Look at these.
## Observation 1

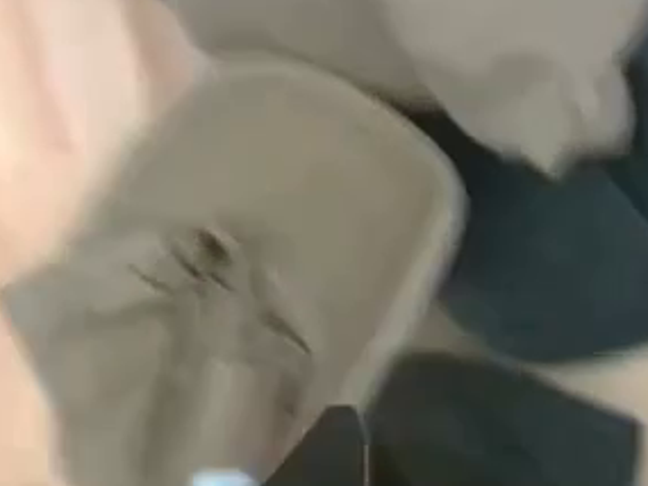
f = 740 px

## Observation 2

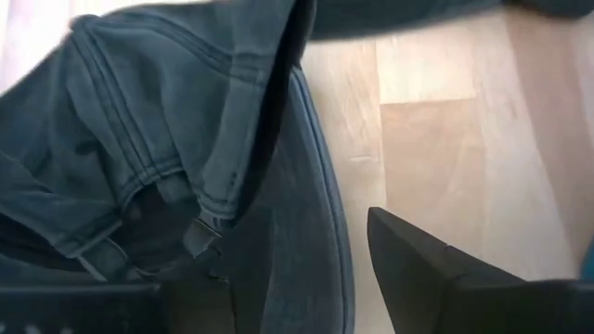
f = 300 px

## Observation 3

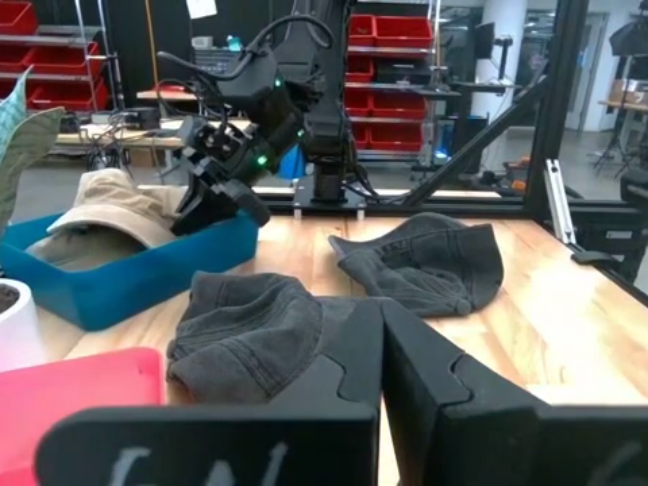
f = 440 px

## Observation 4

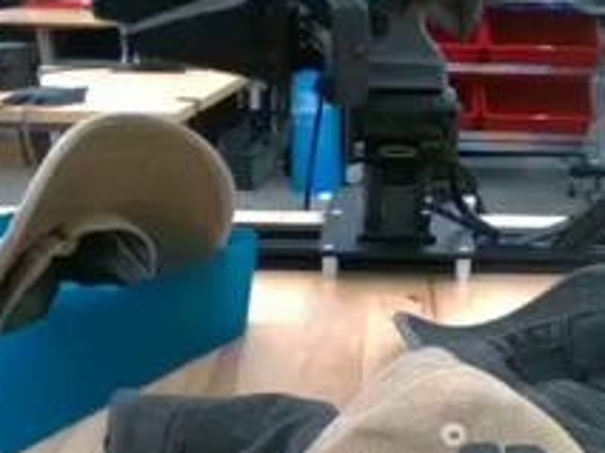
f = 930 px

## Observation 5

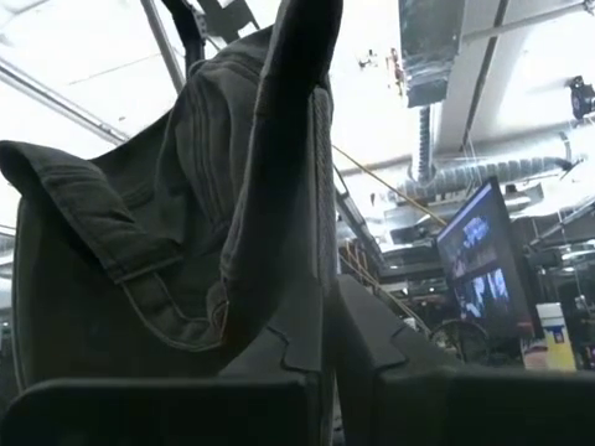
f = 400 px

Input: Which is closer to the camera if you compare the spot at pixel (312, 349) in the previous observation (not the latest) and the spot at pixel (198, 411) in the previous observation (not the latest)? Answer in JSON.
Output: {"value": "spot at pixel (198, 411) in the previous observation (not the latest)"}
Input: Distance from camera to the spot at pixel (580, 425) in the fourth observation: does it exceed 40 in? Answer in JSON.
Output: {"value": false}
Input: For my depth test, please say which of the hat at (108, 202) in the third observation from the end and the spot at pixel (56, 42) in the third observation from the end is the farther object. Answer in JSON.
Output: {"value": "spot at pixel (56, 42) in the third observation from the end"}
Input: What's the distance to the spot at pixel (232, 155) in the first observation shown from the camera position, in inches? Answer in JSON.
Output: {"value_in": 12}
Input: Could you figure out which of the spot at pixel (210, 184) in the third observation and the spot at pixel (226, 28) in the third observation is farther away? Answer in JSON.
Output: {"value": "spot at pixel (226, 28) in the third observation"}
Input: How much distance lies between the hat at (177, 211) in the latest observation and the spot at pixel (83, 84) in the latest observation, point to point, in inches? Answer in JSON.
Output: {"value_in": 111}
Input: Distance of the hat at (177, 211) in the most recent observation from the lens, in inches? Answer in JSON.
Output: {"value_in": 7}
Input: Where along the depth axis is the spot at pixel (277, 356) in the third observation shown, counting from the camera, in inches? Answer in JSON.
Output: {"value_in": 13}
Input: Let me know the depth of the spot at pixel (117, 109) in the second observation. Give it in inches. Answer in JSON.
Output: {"value_in": 6}
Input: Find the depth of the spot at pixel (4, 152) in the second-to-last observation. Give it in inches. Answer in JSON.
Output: {"value_in": 99}
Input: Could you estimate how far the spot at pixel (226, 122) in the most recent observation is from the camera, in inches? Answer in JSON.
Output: {"value_in": 7}
